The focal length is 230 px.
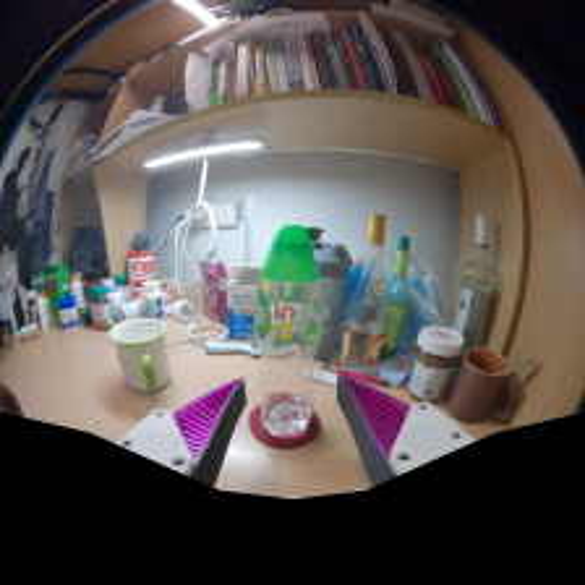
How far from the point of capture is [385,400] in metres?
0.105

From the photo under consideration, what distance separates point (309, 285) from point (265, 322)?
48 millimetres

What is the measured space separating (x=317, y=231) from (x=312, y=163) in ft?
0.986

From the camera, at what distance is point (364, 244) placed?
63.0 centimetres

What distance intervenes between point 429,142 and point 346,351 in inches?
17.45

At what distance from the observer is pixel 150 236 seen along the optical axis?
0.778 meters

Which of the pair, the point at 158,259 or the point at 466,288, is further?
the point at 158,259

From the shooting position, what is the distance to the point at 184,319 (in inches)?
21.68

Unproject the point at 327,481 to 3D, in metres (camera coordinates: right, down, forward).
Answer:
(0.035, 0.192, 0.166)

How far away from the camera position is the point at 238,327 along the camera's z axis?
1.560ft

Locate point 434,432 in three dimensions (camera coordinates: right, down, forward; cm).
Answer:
(5.7, 5.7, 6.4)

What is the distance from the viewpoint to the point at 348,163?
0.580 meters

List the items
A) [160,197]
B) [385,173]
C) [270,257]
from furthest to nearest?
[160,197] → [385,173] → [270,257]

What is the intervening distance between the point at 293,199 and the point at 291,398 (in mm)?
576

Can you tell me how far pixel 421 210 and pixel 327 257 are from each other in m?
0.420

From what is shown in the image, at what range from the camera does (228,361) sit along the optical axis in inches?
15.62

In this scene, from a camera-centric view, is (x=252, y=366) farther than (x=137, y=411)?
Yes

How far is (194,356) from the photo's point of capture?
39.9cm

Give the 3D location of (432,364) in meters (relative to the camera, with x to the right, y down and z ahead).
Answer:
(0.200, 0.104, 0.271)

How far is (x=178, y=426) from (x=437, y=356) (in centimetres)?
31.8

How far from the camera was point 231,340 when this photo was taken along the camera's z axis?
1.552ft

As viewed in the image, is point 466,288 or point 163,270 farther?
point 163,270

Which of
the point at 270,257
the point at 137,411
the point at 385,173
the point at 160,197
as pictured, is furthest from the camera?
the point at 160,197
